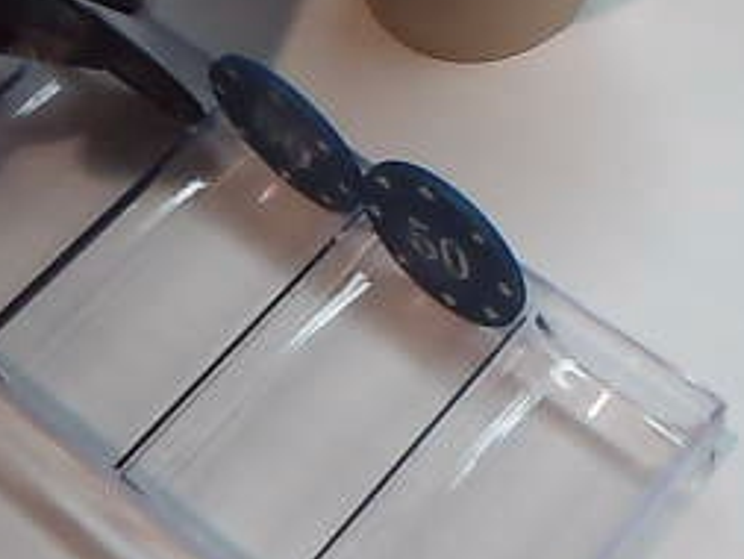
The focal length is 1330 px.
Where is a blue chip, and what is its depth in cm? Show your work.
Location: (427, 225)
Edges: (371, 169), (516, 315)
Span in the image = sqrt((516 - 371)^2 + (315 - 169)^2) = 206 px
Actual span ≈ 3.7 cm
Depth = focal length * actual span / span in the image = 1330 * 3.7 / 206 = 23.9 cm
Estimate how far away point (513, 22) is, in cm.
28.0
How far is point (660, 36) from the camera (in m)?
0.29
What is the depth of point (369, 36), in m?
0.30
